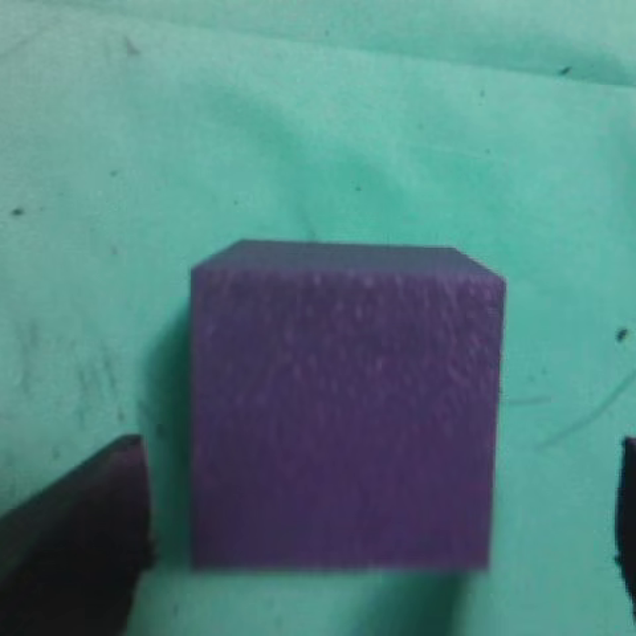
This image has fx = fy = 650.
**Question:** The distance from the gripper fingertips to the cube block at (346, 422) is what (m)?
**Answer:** 0.006 m

